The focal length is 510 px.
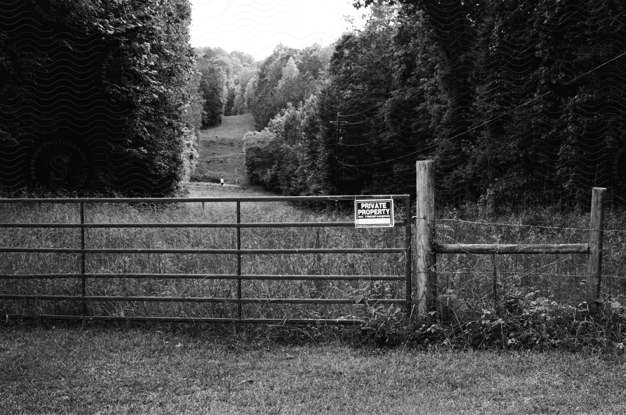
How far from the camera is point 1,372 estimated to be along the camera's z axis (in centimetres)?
473

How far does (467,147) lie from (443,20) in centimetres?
697

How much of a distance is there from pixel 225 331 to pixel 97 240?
12.7 ft

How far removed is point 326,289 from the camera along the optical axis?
6.33 meters

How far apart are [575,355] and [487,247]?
4.37 feet

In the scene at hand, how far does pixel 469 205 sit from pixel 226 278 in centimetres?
1781

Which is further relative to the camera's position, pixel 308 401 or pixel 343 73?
pixel 343 73

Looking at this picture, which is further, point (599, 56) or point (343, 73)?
point (343, 73)

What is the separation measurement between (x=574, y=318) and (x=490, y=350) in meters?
0.96

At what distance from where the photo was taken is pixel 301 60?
7575 cm

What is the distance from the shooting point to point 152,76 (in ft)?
85.4

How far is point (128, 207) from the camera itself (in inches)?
724

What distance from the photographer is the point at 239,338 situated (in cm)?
570

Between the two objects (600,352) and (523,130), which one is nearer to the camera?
(600,352)

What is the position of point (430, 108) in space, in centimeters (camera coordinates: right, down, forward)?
(625, -528, 2725)

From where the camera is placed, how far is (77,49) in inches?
824

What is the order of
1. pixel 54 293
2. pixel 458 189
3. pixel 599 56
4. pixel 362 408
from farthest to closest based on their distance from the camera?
1. pixel 458 189
2. pixel 599 56
3. pixel 54 293
4. pixel 362 408

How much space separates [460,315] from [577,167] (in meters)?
13.0

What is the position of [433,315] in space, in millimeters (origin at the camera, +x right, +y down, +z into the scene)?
(1314, 1174, 5566)

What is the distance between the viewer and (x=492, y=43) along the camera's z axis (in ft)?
69.8

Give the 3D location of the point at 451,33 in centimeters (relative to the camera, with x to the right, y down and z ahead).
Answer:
(697, -872, 2570)

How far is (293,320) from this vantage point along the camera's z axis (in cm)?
577

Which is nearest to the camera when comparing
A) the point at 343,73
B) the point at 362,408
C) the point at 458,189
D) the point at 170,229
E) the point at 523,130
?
the point at 362,408
